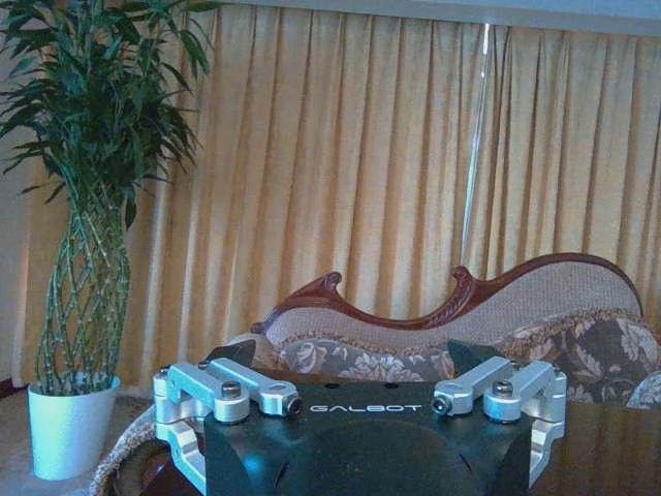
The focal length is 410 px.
In this image, the depth of the spot at pixel x=184, y=61 is roughly 2.3m.
As far as I can tell, the spot at pixel x=8, y=453 is 1.7m from the camera.
Behind the spot at pixel x=639, y=364, at a greater camera distance, sits the spot at pixel x=251, y=321, by 0.9m.
